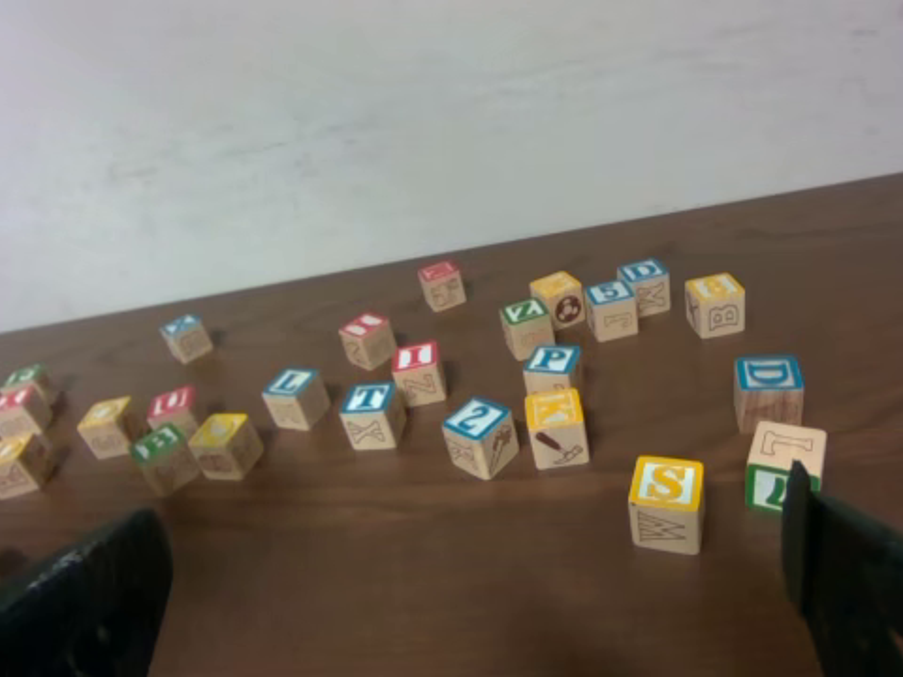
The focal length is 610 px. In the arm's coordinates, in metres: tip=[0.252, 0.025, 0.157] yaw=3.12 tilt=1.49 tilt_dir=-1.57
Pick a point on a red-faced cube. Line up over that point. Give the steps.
Red-faced cube: at (418, 373)
Going straight down, the gripper lands: below the image
Offset right in the image: about -0.064 m
Offset up in the image: about 0.273 m
Image right, in the arm's axes = (cos(yaw), sin(yaw)) = (cos(3.12), sin(3.12)) = (-1.000, 0.022)
Image up, in the arm's axes = (-sin(yaw), cos(yaw)) = (-0.022, -1.000)
Move = offset right * image right + offset up * image up = -0.064 * (-1.000, 0.022) + 0.273 * (-0.022, -1.000) = (0.058, -0.274) m
Target = tip + move = (0.252, 0.025) + (0.058, -0.274) = (0.310, -0.249) m
Length of the move = sqrt(0.058^2 + (-0.274)^2) = 0.280 m
Lined up before moving (within 0.02 m)? 0.280 >= 0.02, so no
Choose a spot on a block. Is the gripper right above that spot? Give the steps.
Block: at (668, 478)
Going straight down, the gripper lands: below the image
Offset right in the image: about 0.062 m
Offset up in the image: about 0.142 m
Image right, in the arm's axes = (cos(yaw), sin(yaw)) = (cos(3.12), sin(3.12)) = (-1.000, 0.022)
Image up, in the arm's axes = (-sin(yaw), cos(yaw)) = (-0.022, -1.000)
Move = offset right * image right + offset up * image up = 0.062 * (-1.000, 0.022) + 0.142 * (-0.022, -1.000) = (-0.065, -0.141) m
Target = tip + move = (0.252, 0.025) + (-0.065, -0.141) = (0.187, -0.116) m
Length of the move = sqrt((-0.065)^2 + (-0.141)^2) = 0.155 m
Lined up (within 0.02 m)? 0.155 >= 0.02, so no
